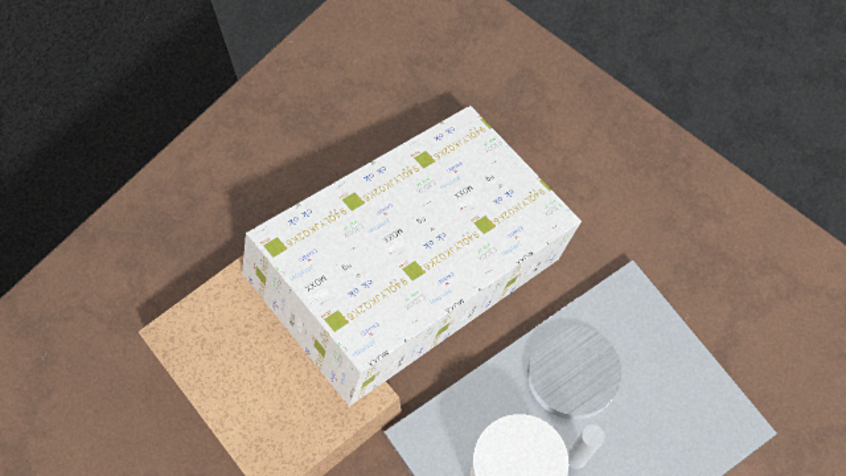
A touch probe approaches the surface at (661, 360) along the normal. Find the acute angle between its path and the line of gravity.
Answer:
0 degrees
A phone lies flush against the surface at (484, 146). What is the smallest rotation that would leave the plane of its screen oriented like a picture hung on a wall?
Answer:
75 degrees
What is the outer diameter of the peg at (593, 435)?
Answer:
1.1 centimetres
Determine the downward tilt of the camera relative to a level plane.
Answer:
68 degrees
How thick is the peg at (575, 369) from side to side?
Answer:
5.3 centimetres
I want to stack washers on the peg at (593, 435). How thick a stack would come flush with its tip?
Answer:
6.6 centimetres
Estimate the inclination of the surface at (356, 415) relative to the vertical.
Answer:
90 degrees
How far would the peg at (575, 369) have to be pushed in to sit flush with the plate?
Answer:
1.1 centimetres
